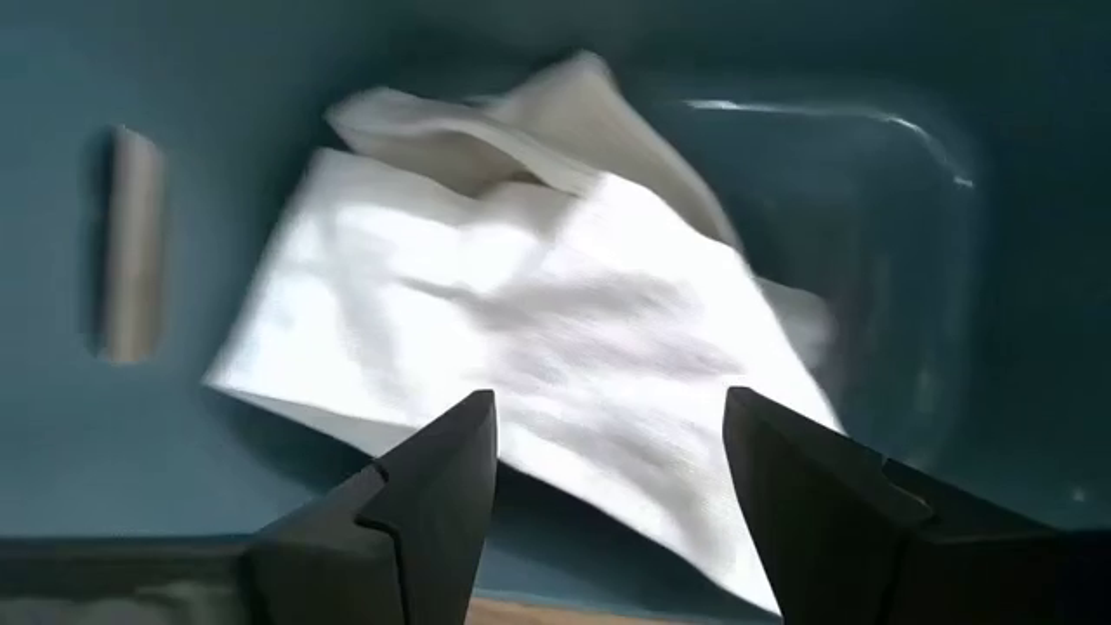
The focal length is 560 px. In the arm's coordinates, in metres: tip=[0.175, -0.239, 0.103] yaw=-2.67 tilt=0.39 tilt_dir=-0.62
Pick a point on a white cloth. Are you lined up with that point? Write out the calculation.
White cloth: at (434, 294)
Spot straight below the gripper: (636, 381)
Offset right in the image ≈ -0.059 m
Offset up in the image ≈ 0.023 m
Image right, in the arm's axes = (cos(yaw), sin(yaw)) = (cos(-2.67), sin(-2.67)) = (-0.891, -0.454)
Image up, in the arm's axes = (-sin(yaw), cos(yaw)) = (0.454, -0.891)
Move = offset right × image right + offset up × image up = -0.059 × (-0.891, -0.454) + 0.023 × (0.454, -0.891) = (0.063, 0.006) m
New position = tip + move = (0.175, -0.239) + (0.063, 0.006) = (0.238, -0.233) m
Length of the move = √(0.063² + 0.006²) = 0.063 m
Lined up (within 0.02 m)? 0.063 ≥ 0.02, so no
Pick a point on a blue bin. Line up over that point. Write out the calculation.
Blue bin: at (889, 127)
Spot straight below the gripper: (636, 381)
Offset right in the image ≈ 0.085 m
Offset up in the image ≈ 0.086 m
Image right, in the arm's axes = (cos(yaw), sin(yaw)) = (cos(-2.67), sin(-2.67)) = (-0.891, -0.454)
Image up, in the arm's axes = (-sin(yaw), cos(yaw)) = (0.454, -0.891)
Move = offset right × image right + offset up × image up = 0.085 × (-0.891, -0.454) + 0.086 × (0.454, -0.891) = (-0.037, -0.115) m
New position = tip + move = (0.175, -0.239) + (-0.037, -0.115) = (0.138, -0.354) m
Length of the move = √((-0.037)² + (-0.115)²) = 0.121 m
Lined up to begin with (within 0.02 m)? 0.121 ≥ 0.02, so no
